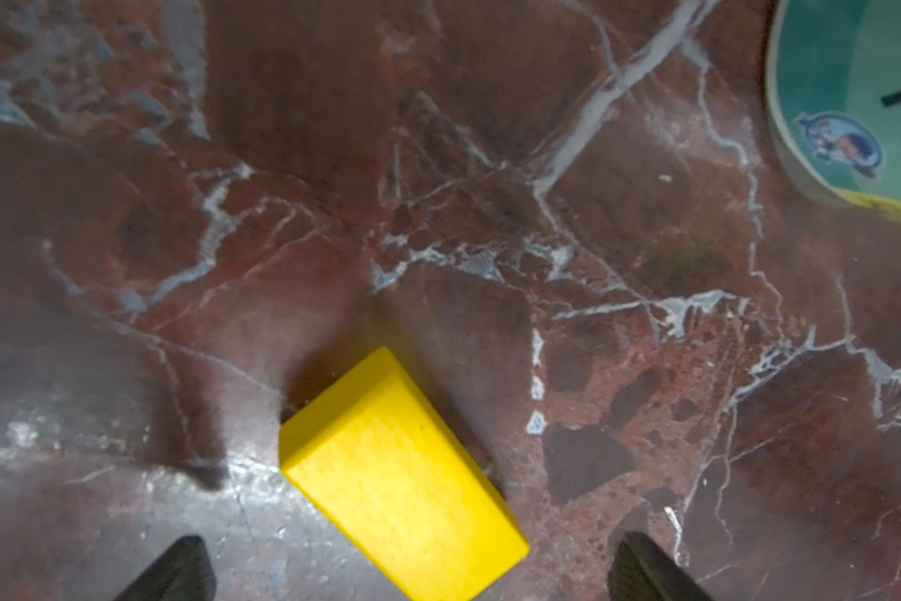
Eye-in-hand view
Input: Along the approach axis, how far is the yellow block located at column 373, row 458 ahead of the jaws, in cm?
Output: 1.2
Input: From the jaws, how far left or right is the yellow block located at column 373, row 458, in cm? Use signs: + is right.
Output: -0.8
